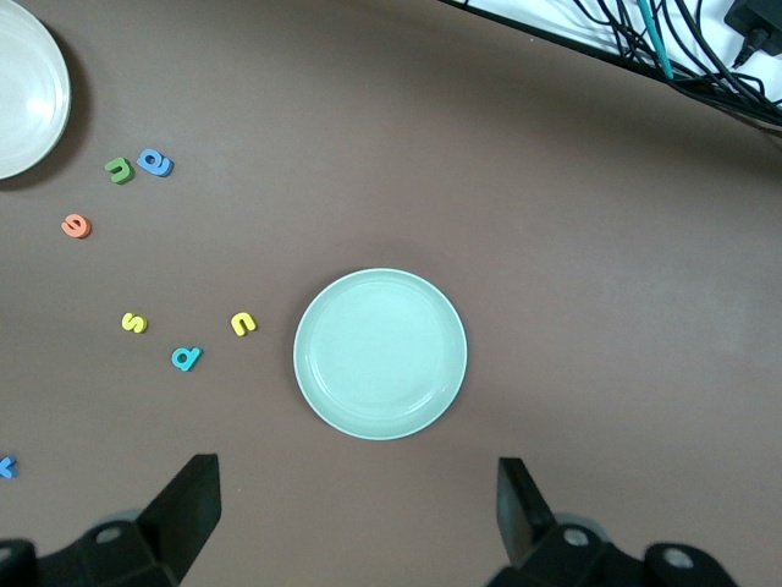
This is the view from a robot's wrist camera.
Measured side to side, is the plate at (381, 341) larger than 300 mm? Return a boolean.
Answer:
false
